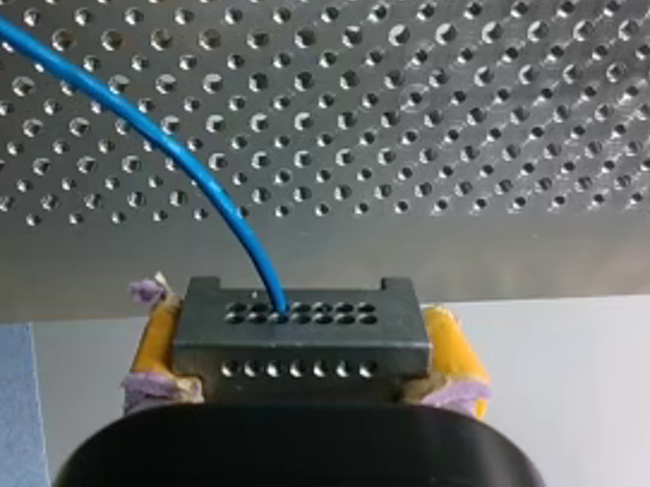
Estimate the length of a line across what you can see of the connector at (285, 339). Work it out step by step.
Real size ≈ 4.4 cm
Opposite edges: (171, 339), (428, 339)
Size in pixels = 428 - 171 = 257 px
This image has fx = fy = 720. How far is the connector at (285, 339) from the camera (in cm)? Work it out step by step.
Depth = focal length × real size / size in pixels = 720 × 4.4 / 257 = 12.3 cm
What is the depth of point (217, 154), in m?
0.339
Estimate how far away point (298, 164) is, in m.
0.345
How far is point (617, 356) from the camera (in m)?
0.657
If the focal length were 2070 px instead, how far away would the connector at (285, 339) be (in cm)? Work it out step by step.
Depth = focal length × real size / size in pixels = 2070 × 4.4 / 257 = 35.4 cm
